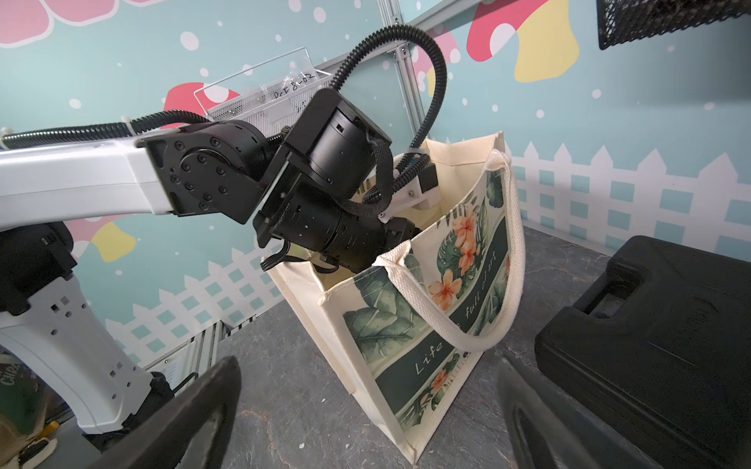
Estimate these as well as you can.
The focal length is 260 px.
For the canvas bag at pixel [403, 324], what's the left/right correction for the gripper? (Unit: centimeters) Roughly is fine.
=> My estimate is 3 cm to the right.
Suppose you drive the end effector forward by 7 cm. Would you still come up short of the canvas bag? True or false?
=> True
